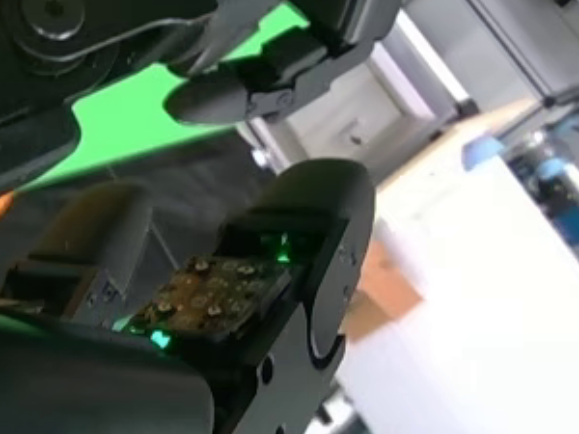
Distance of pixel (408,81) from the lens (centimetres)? Approximately 176.3 centimetres.
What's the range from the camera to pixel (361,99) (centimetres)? Estimated at 179.1 centimetres.
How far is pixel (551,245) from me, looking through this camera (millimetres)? Somewhere near 1822 millimetres.
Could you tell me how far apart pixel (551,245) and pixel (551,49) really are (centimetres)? Close to 48.9 centimetres.
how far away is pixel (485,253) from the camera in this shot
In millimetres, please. Depth: 1896 millimetres.
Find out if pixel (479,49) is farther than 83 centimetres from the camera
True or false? true
